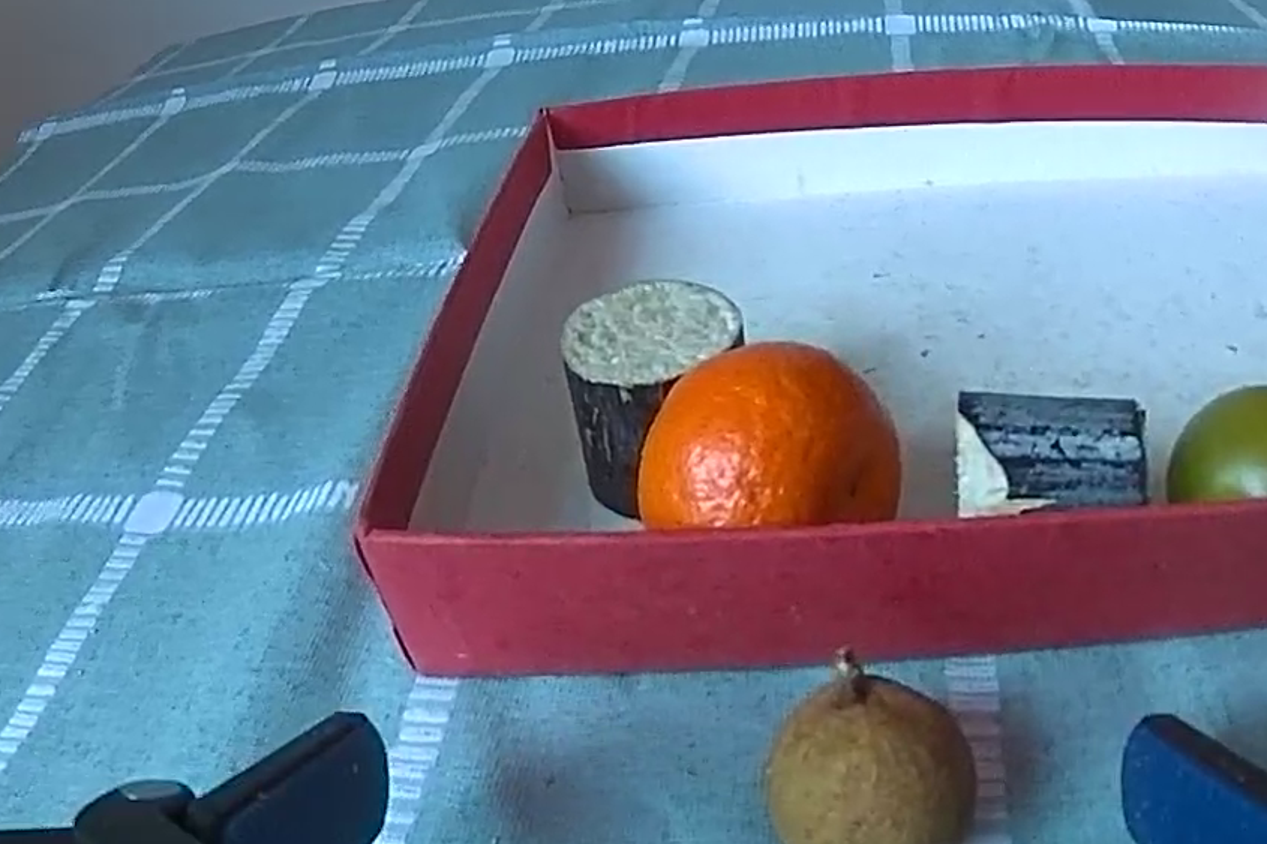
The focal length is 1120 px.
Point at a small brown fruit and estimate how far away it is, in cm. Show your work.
Location: (868, 771)
Edges: (777, 734), (963, 838)
Apparent size = √((963 − 777)² + (838 − 734)²) = 213 px
True size ≈ 2.7 cm
Depth = focal length × true size ÷ apparent size = 1120 × 2.7 ÷ 213 = 14.2 cm
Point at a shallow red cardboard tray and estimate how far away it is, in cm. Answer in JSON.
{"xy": [477, 601], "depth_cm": 16.6}
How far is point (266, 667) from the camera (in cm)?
18.2
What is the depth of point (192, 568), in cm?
20.9
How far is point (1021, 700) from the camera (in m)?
0.17
